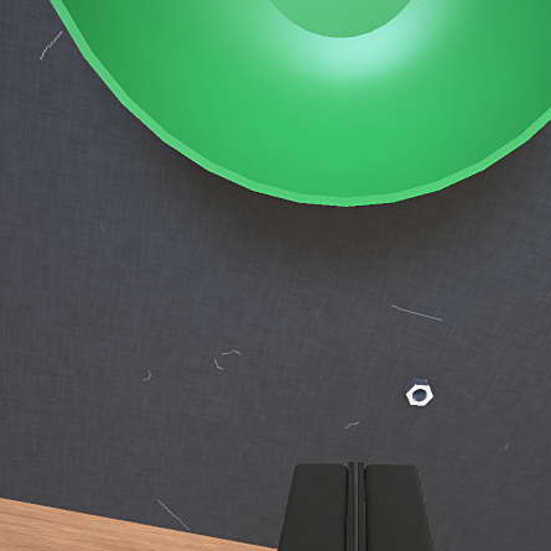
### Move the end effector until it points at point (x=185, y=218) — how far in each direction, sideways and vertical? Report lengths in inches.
left by 3.2 in and up by 2.0 in

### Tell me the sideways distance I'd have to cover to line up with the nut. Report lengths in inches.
right by 1.4 in

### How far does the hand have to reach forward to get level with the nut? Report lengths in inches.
roughly 6.1 in

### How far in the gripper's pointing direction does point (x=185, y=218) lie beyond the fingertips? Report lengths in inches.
roughly 5.3 in

